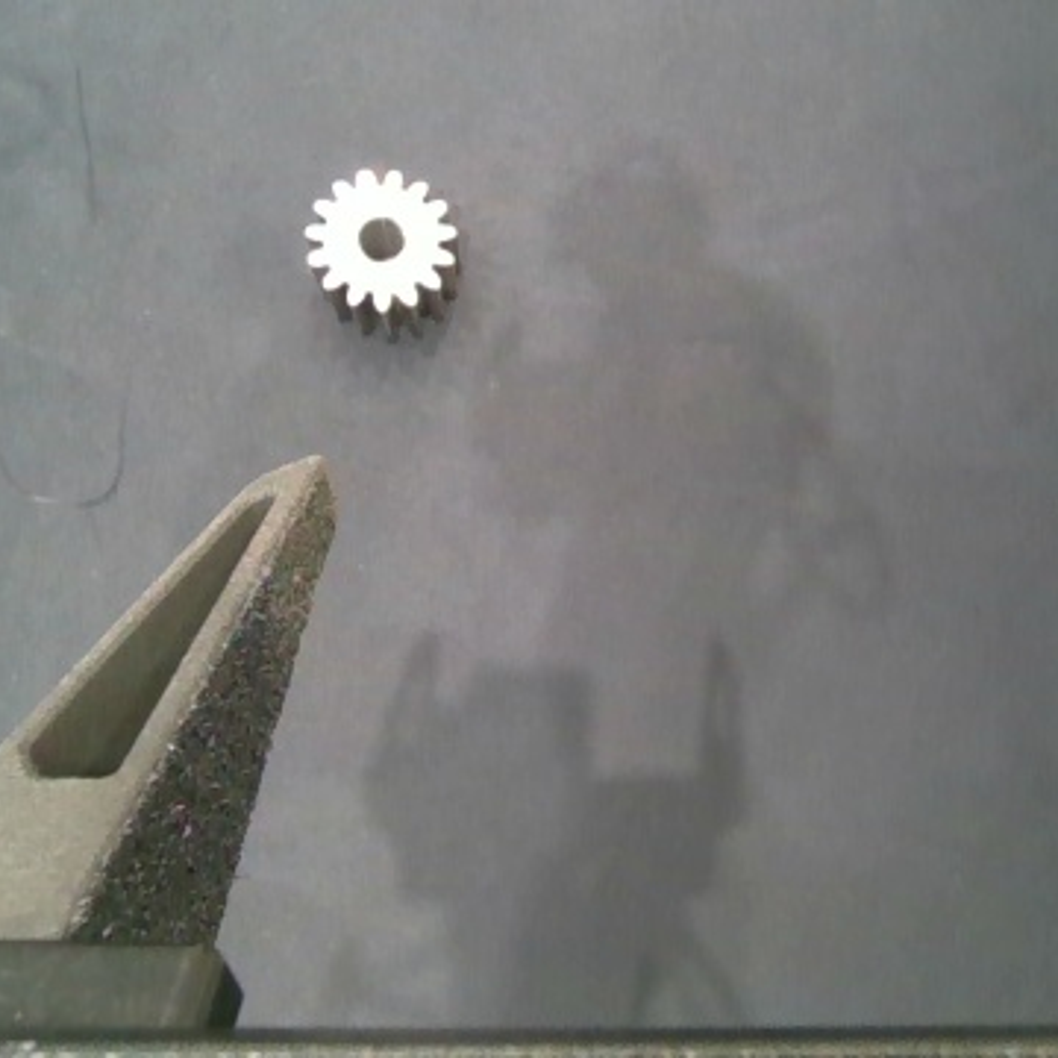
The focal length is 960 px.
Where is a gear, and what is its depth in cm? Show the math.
Position in the image: (386, 265)
Endpoints: (377, 176), (389, 334)
Span in the image = √((389 - 377)² + (334 - 176)²) = 158 px
Actual span ≈ 5.4 cm
Depth = focal length × actual span / span in the image = 960 × 5.4 / 158 = 32.8 cm
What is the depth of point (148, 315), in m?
0.340
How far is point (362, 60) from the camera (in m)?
0.361
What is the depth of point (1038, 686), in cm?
36.5
